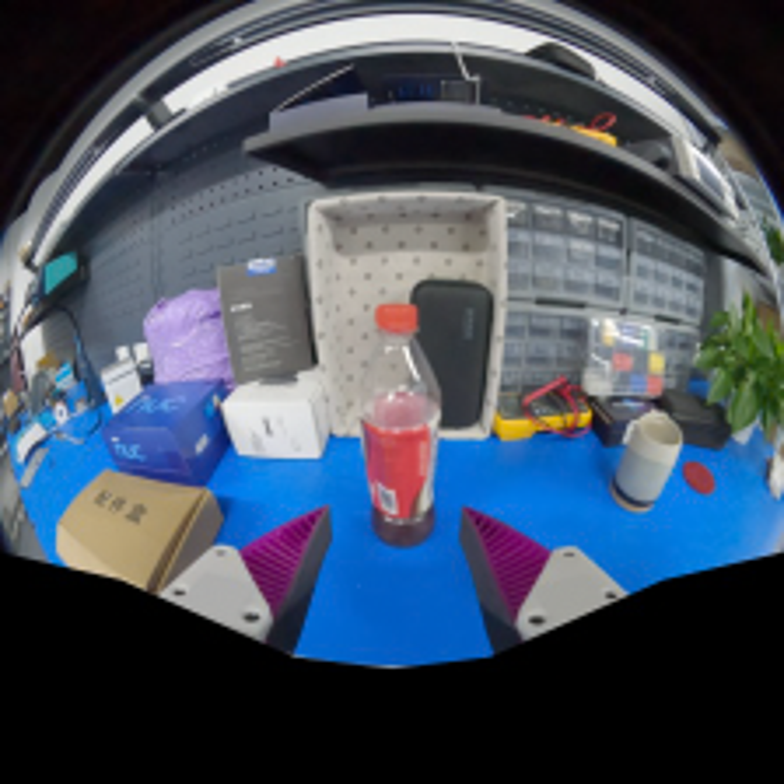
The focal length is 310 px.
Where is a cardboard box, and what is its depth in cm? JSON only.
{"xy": [166, 530], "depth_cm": 22.5}
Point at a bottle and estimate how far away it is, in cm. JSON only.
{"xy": [400, 404], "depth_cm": 22.7}
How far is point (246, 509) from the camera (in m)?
0.336
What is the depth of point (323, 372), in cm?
42.9
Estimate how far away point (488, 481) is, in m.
0.379
